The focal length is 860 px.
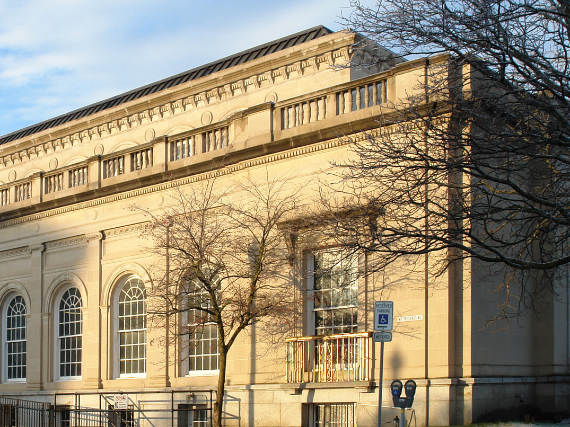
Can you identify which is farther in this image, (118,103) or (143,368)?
(118,103)

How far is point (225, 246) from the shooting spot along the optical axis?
23.6 meters

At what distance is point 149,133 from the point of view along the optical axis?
111ft

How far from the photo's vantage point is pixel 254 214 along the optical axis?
935 inches

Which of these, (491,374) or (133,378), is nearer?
(491,374)

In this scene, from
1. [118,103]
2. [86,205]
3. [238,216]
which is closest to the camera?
[238,216]

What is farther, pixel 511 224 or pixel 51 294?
pixel 51 294

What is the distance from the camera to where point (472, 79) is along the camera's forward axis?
1628 cm

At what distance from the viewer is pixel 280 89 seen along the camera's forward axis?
30.1 m

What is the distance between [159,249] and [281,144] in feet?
16.0

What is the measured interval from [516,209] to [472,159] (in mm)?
1139

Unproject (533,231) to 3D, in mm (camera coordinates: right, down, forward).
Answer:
(4553, 343, 16397)

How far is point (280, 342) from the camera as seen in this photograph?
23083 millimetres

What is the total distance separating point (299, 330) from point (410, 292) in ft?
11.2

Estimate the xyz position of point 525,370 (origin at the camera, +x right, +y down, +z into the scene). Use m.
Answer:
(6.08, 4.01, 22.39)

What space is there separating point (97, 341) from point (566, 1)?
18714mm

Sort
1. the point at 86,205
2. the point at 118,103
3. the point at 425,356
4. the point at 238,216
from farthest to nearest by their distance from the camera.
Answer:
the point at 118,103, the point at 86,205, the point at 238,216, the point at 425,356

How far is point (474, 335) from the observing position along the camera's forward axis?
20.5m

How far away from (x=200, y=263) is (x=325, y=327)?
12.1 feet

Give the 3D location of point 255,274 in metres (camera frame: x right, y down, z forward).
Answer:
(-0.77, 1.60, 22.36)

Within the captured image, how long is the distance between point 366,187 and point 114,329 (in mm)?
10845

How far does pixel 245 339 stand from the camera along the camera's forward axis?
2398 cm

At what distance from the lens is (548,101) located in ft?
50.3
